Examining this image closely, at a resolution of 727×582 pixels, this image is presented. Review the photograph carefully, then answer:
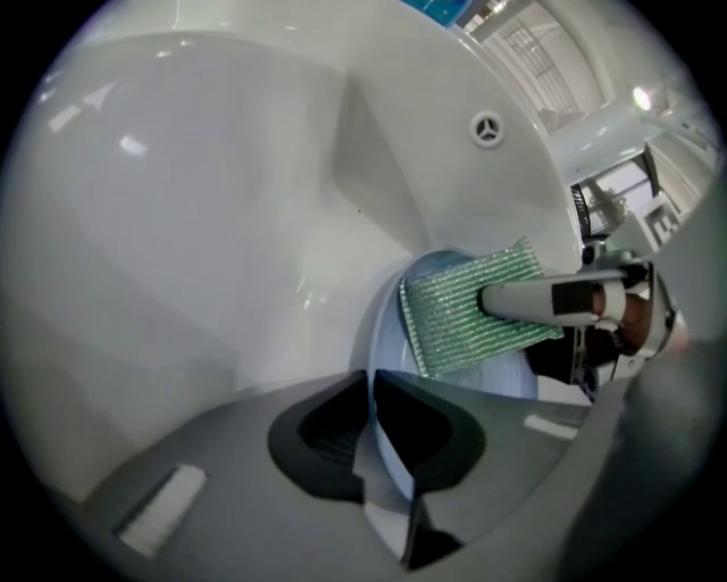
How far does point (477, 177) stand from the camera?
4.26 inches

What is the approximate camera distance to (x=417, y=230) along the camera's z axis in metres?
0.15

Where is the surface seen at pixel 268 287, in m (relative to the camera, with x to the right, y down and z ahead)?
(-0.054, -0.001, 0.086)

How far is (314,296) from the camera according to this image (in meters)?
0.10

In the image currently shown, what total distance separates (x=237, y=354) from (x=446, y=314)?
0.14 m

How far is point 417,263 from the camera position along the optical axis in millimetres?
141

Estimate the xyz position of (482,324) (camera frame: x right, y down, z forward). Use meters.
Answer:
(0.087, 0.027, 0.113)

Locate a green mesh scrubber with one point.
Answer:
(471, 307)

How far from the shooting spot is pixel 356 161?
10.8 cm

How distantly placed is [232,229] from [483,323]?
17.2 centimetres

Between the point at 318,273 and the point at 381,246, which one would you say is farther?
the point at 381,246

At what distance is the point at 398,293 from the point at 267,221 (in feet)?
0.35

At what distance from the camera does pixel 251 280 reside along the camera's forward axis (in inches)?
3.15

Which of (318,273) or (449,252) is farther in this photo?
(449,252)

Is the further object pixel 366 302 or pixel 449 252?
pixel 449 252

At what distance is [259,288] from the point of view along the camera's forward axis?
8.3 cm

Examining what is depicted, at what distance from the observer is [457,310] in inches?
4.75

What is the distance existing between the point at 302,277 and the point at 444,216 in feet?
0.44
